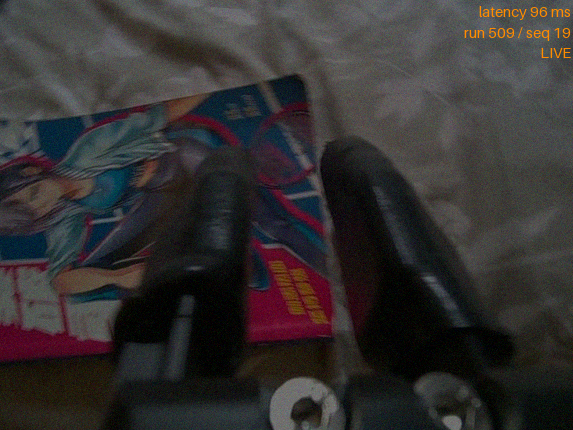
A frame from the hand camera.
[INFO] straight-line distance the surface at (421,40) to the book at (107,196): 22.5 cm
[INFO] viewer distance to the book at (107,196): 20.4 cm
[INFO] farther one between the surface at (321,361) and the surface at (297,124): the surface at (297,124)
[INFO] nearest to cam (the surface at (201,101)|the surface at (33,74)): the surface at (201,101)
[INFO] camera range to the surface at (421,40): 24.1 cm
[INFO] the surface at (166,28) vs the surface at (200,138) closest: the surface at (200,138)
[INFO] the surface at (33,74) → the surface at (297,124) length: 21.0 cm
